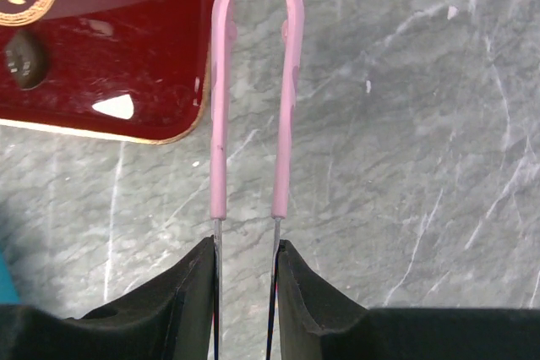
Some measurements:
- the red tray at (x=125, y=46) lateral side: Left
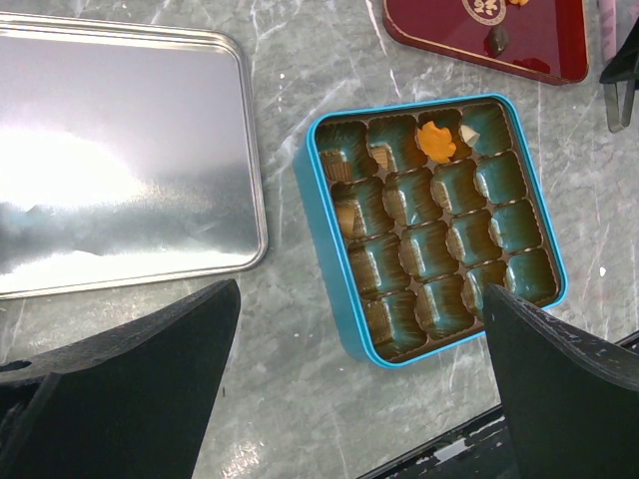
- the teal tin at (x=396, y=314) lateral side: Right
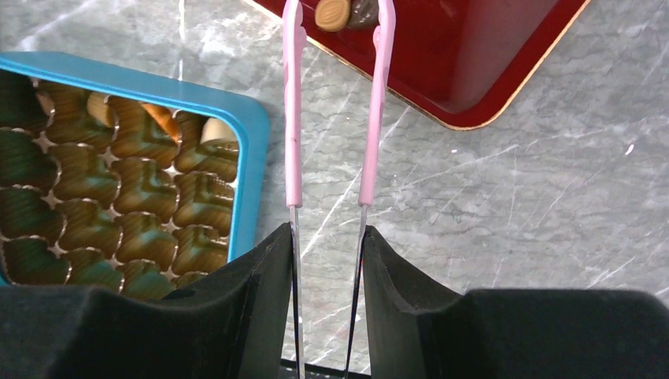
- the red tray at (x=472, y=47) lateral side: Right
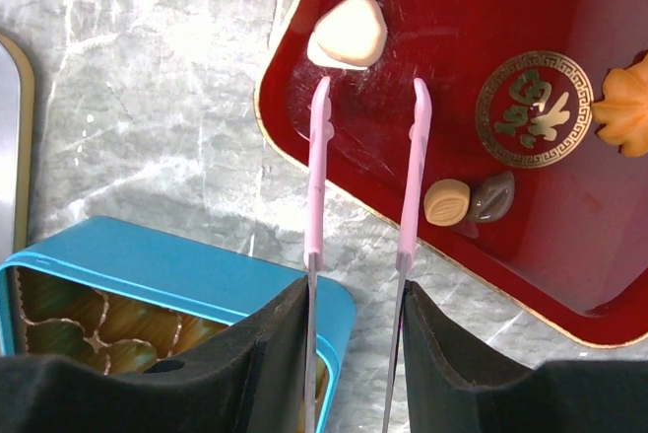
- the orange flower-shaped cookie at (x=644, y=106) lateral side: Right
